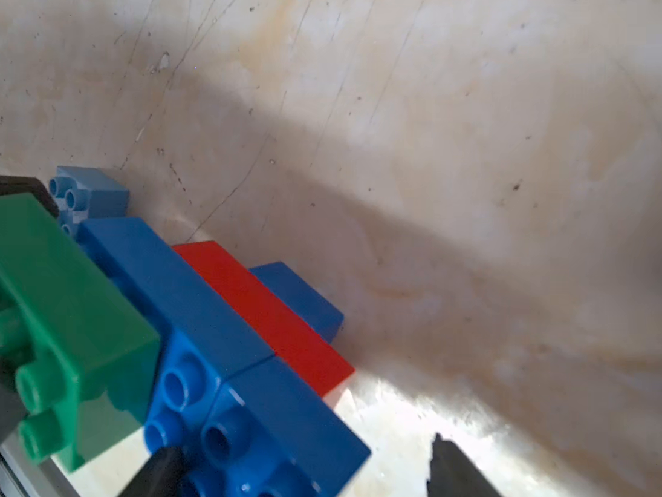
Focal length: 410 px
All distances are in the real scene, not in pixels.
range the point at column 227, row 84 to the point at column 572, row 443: 155 millimetres
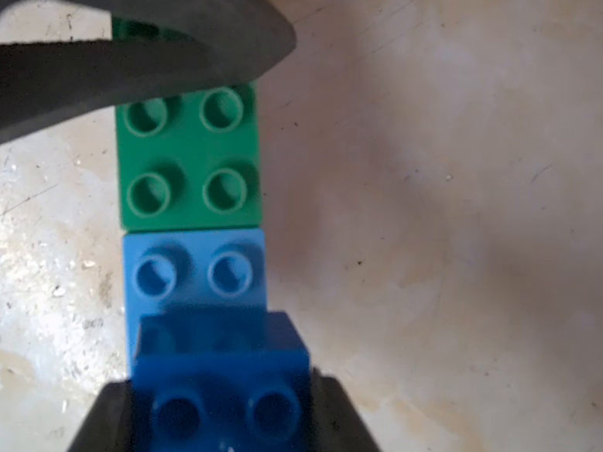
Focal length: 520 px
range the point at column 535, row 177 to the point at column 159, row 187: 149 millimetres
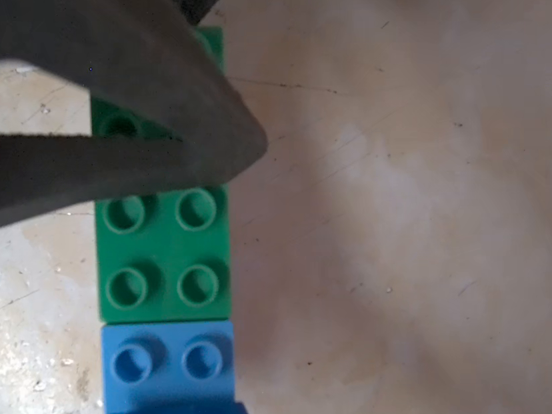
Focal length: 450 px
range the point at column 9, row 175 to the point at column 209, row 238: 47 millimetres
